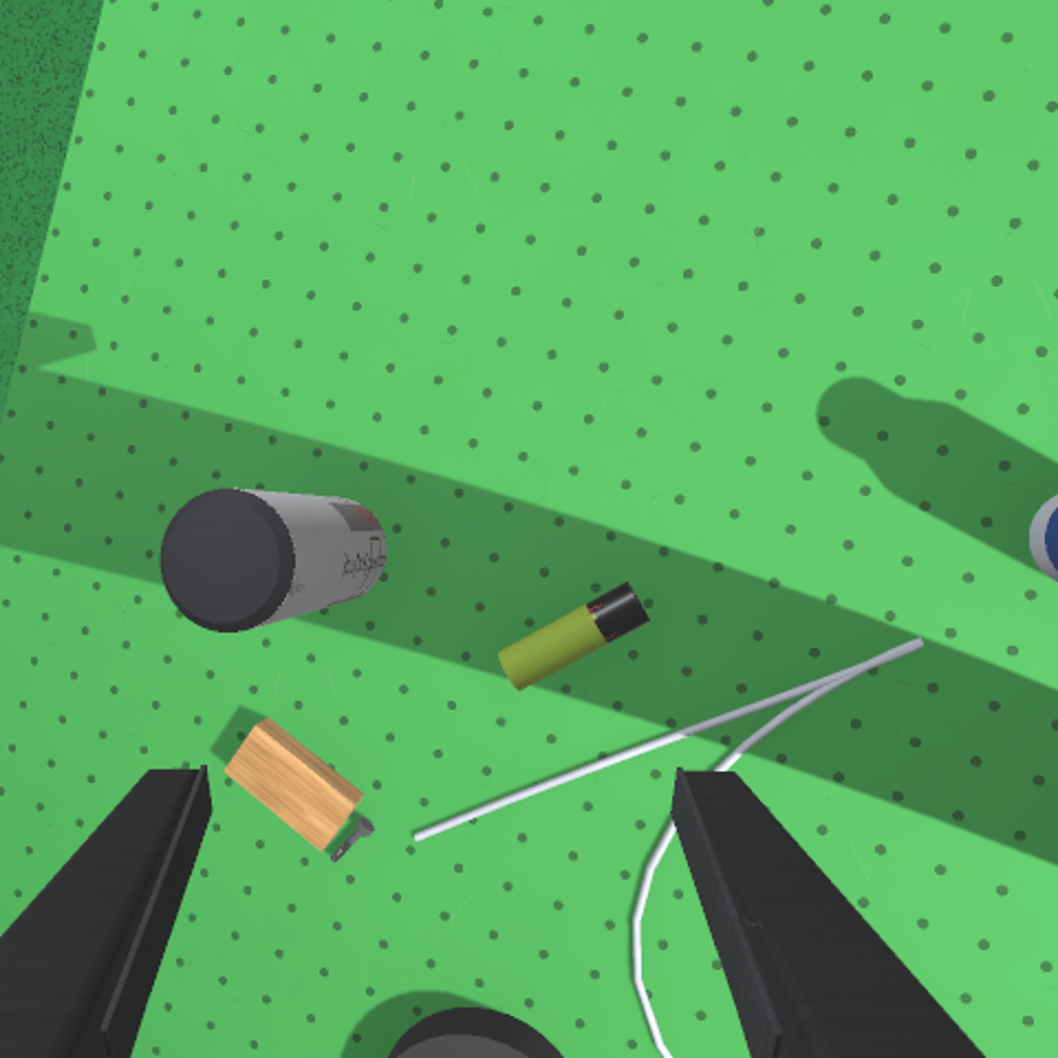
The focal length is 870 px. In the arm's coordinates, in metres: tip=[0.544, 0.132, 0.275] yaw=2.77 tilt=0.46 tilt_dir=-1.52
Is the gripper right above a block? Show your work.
Block: pixel (294, 783)
Spot straight below the gripper: (565, 606)
Error right in the picture ≈ -0.134 m
Error up in the picture ≈ -0.090 m
Picture right, in the arm's axes = (cos(yaw), sin(yaw)) = (cos(2.77), sin(2.77)) = (-0.932, 0.363)
Picture up, in the arm's axes = (-sin(yaw), cos(yaw)) = (-0.363, -0.932)
Move = error right × picture right + error up × picture up = -0.134 × (-0.932, 0.363) + (-0.090) × (-0.363, -0.932) = (0.158, 0.035) m
New position = tip + move = (0.544, 0.132) + (0.158, 0.035) = (0.702, 0.167) m
Length of the move = √(0.158² + 0.035²) = 0.162 m
Lined up (within 0.02 m)? 0.162 ≥ 0.02, so no
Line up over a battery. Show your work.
Battery: pixel (574, 635)
Spot straight below the gripper: (565, 606)
Error right in the picture ≈ 0.004 m
Error up in the picture ≈ -0.011 m
Picture right, in the arm's axes = (cos(yaw), sin(yaw)) = (cos(2.77), sin(2.77)) = (-0.932, 0.363)
Picture up, in the arm's axes = (-sin(yaw), cos(yaw)) = (-0.363, -0.932)
Move = error right × picture right + error up × picture up = 0.004 × (-0.932, 0.363) + (-0.011) × (-0.363, -0.932) = (0.000, 0.012) m
New position = tip + move = (0.544, 0.132) + (0.000, 0.012) = (0.544, 0.144) m
Length of the move = √(0.000² + 0.012²) = 0.012 m
Already lined up (within 0.02 m)? 0.012 < 0.02, so yes
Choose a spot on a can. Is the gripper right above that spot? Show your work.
Can: pixel (267, 556)
Spot straight below the gripper: (565, 606)
Error right in the picture ≈ -0.097 m
Error up in the picture ≈ 0.029 m
Picture right, in the arm's axes = (cos(yaw), sin(yaw)) = (cos(2.77), sin(2.77)) = (-0.932, 0.363)
Picture up, in the arm's axes = (-sin(yaw), cos(yaw)) = (-0.363, -0.932)
Move = error right × picture right + error up × picture up = -0.097 × (-0.932, 0.363) + 0.029 × (-0.363, -0.932) = (0.080, -0.062) m
New position = tip + move = (0.544, 0.132) + (0.080, -0.062) = (0.624, 0.070) m
Length of the move = √(0.080² + (-0.062)²) = 0.101 m
Lined up (within 0.02 m)? 0.101 ≥ 0.02, so no
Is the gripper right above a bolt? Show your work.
Bolt: pixel (353, 838)
Spot straight below the gripper: (565, 606)
Error right in the picture ≈ -0.105 m
Error up in the picture ≈ -0.118 m
Picture right, in the arm's axes = (cos(yaw), sin(yaw)) = (cos(2.77), sin(2.77)) = (-0.932, 0.363)
Picture up, in the arm's axes = (-sin(yaw), cos(yaw)) = (-0.363, -0.932)
Move = error right × picture right + error up × picture up = -0.105 × (-0.932, 0.363) + (-0.118) × (-0.363, -0.932) = (0.141, 0.072) m
New position = tip + move = (0.544, 0.132) + (0.141, 0.072) = (0.685, 0.204) m
Length of the move = √(0.141² + 0.072²) = 0.158 m
Lined up (within 0.02 m)? 0.158 ≥ 0.02, so no
